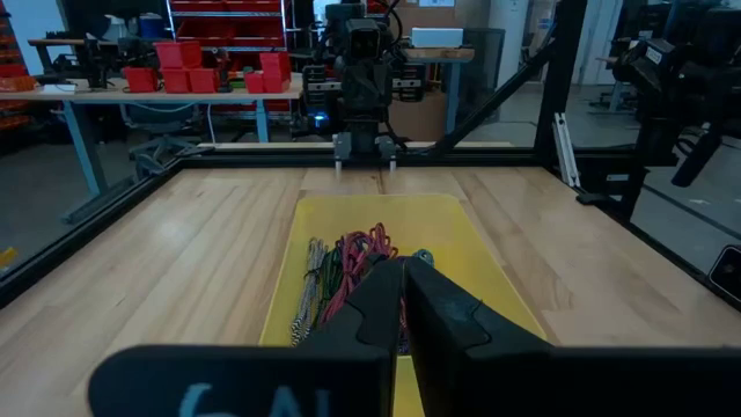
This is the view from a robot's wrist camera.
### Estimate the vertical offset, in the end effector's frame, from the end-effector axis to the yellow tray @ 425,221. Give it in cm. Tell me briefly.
Go 11 cm down.

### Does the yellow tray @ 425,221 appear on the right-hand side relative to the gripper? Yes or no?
Yes

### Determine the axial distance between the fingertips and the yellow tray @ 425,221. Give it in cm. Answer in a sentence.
Depth-wise, along the approach, the yellow tray @ 425,221 lies in front of the fingers by 33 cm.

